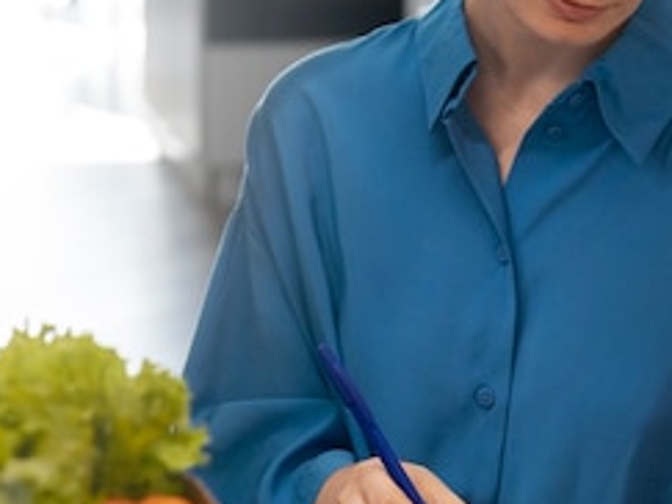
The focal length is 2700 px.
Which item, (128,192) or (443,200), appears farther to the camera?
(128,192)

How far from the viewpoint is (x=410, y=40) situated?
1977 millimetres

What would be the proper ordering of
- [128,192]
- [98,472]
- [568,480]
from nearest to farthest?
[98,472], [568,480], [128,192]

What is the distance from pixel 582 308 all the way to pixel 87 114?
7.42 meters

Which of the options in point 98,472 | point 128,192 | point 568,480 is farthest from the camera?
point 128,192

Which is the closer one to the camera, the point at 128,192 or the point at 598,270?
the point at 598,270

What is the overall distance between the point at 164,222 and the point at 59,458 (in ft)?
20.6

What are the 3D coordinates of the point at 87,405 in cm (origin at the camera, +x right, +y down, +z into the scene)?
(-11, 7, 122)

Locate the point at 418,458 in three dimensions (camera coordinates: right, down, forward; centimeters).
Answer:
(6, 14, 188)

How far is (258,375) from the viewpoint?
1.90 m

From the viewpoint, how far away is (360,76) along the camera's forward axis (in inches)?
77.2

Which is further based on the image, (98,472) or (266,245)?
(266,245)

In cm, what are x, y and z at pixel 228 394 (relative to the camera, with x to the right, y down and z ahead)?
(-8, 10, 191)

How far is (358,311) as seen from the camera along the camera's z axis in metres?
1.90

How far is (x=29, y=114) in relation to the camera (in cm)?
909

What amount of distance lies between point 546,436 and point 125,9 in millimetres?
10109

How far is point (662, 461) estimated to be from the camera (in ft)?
6.14

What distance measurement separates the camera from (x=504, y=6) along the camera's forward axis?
193 cm

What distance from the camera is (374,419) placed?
6.02 feet

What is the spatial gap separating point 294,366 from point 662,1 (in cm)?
37

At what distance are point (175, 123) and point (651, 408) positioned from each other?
6.28m

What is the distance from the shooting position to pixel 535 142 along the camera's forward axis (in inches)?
75.2

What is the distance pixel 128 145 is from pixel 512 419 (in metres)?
6.92
